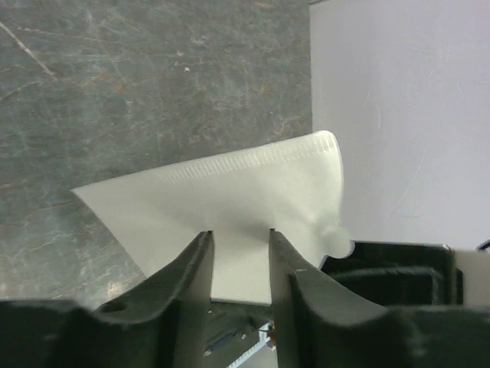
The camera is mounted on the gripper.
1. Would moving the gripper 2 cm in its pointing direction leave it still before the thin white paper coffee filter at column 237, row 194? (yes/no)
No
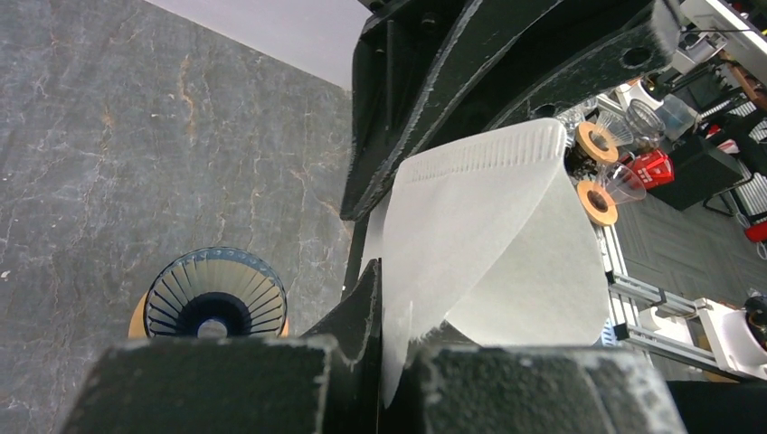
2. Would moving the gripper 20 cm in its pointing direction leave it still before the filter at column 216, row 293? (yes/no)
No
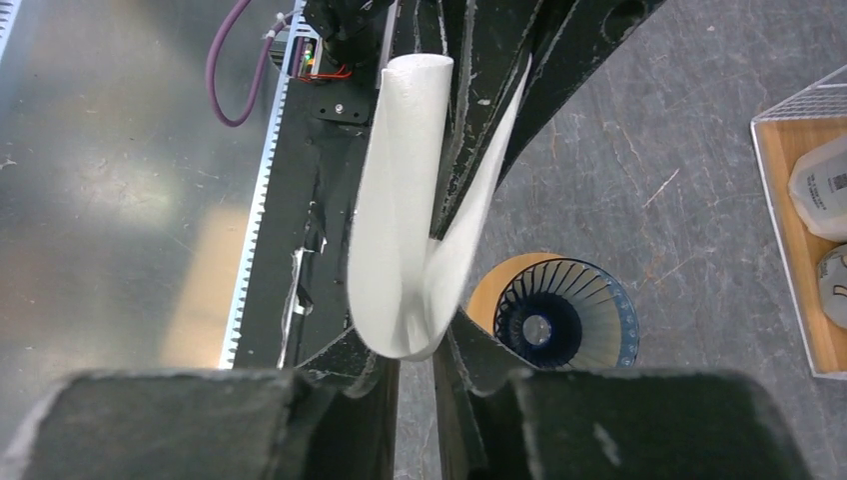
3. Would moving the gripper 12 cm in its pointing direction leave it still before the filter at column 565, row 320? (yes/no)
No
